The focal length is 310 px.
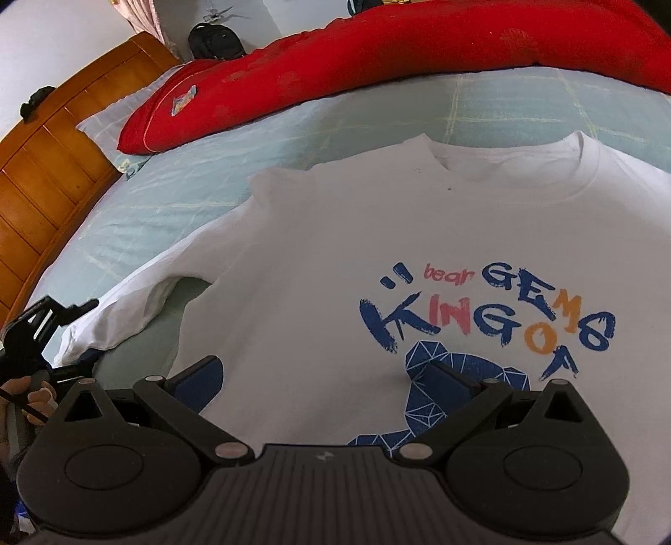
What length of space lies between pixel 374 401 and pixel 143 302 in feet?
0.833

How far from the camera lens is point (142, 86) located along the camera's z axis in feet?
3.376

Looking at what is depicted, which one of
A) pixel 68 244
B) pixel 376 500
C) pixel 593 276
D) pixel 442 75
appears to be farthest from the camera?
pixel 68 244

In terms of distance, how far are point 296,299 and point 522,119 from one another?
0.950ft

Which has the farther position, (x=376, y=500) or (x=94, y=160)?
(x=94, y=160)

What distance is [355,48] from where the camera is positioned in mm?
389

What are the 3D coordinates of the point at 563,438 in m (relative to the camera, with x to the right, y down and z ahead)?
(0.053, 0.034, 0.049)

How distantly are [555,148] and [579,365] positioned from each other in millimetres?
188

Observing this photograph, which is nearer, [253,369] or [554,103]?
[253,369]

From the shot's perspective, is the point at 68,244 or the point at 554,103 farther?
the point at 68,244

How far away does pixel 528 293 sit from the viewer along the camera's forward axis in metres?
0.143

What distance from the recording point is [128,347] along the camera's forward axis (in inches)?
10.75

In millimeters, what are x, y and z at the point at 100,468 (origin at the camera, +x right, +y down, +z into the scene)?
(-44, 35, 41)

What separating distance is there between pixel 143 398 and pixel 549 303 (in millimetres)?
182

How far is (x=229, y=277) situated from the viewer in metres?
0.247

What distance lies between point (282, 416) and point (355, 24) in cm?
59.4

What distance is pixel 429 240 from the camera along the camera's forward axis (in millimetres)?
193

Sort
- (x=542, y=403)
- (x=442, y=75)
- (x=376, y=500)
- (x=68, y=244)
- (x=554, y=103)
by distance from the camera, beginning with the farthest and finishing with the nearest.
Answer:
(x=68, y=244) → (x=442, y=75) → (x=554, y=103) → (x=542, y=403) → (x=376, y=500)

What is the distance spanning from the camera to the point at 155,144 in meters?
0.779

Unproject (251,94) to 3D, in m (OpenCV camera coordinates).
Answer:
(-0.151, -0.382, 0.517)

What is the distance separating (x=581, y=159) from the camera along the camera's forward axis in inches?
6.66

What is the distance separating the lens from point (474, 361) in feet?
0.450

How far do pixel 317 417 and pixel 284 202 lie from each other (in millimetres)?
207
